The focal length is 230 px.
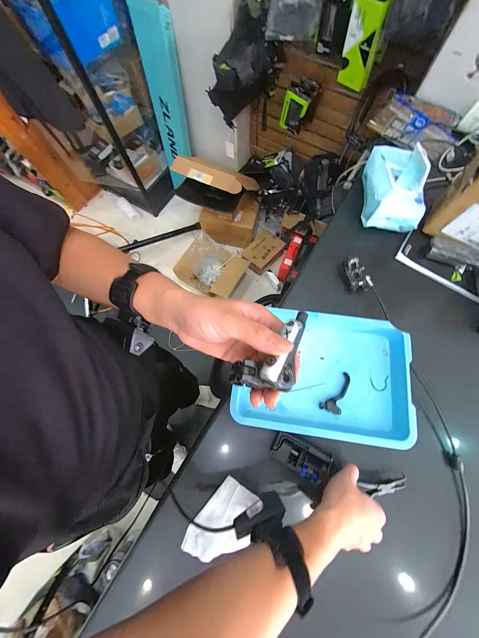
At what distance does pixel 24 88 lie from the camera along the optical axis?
101.5 cm

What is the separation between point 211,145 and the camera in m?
1.267

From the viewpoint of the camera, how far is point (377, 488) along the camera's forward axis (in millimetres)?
383

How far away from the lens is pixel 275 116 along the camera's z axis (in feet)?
3.844

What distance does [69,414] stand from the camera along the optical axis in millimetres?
240

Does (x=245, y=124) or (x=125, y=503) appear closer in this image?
(x=125, y=503)

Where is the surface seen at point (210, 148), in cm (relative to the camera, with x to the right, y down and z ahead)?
(-16.3, -95.3, 129.3)

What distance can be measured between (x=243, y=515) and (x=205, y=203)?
132.1cm

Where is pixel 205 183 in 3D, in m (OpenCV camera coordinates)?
(-0.175, -0.692, 1.183)

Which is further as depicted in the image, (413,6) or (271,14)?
(271,14)

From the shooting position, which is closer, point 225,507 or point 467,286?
point 225,507

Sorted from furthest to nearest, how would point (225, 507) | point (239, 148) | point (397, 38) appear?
point (239, 148) > point (397, 38) > point (225, 507)

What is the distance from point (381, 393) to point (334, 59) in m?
1.192

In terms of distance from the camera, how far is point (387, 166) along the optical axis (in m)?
0.533

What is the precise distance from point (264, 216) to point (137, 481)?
146.4 centimetres

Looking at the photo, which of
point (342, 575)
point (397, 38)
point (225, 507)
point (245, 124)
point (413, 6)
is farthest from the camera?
point (245, 124)

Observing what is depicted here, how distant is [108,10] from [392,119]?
1.120 meters

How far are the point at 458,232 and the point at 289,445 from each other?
580 mm

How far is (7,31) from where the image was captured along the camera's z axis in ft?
2.876

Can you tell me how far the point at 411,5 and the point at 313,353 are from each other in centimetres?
103.5

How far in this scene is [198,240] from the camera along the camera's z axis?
4.306 ft

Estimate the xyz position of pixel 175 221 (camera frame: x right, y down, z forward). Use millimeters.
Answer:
(-467, -711, 1688)

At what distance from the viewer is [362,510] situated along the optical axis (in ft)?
1.023
